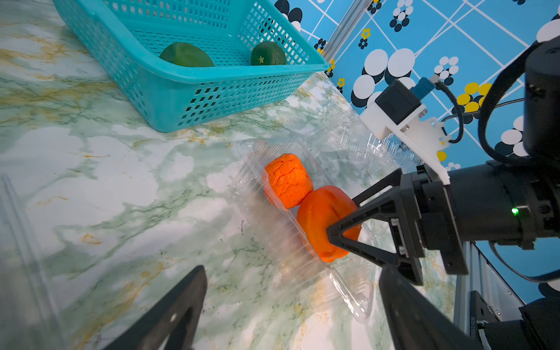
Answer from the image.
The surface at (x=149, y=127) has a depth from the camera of 23 cm.
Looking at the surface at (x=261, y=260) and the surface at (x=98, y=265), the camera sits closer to the surface at (x=98, y=265).
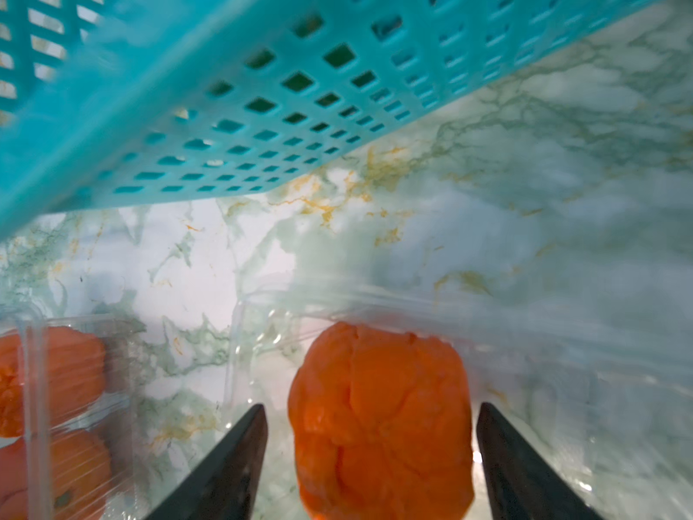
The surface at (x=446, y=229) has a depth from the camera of 12 cm.
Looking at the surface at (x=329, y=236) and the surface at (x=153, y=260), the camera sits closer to the surface at (x=329, y=236).
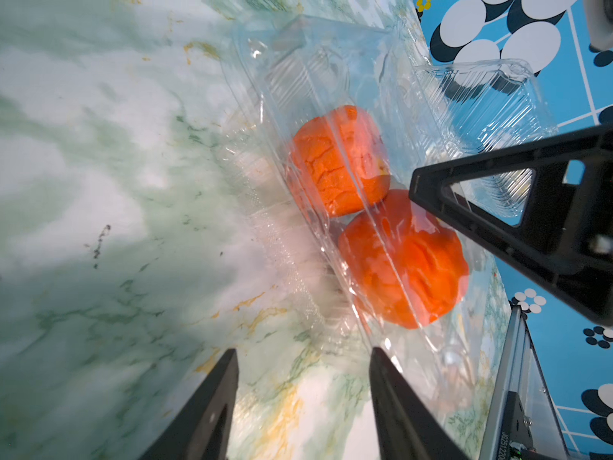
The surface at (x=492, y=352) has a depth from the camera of 38 cm.
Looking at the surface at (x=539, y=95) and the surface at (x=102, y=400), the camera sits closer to the surface at (x=102, y=400).
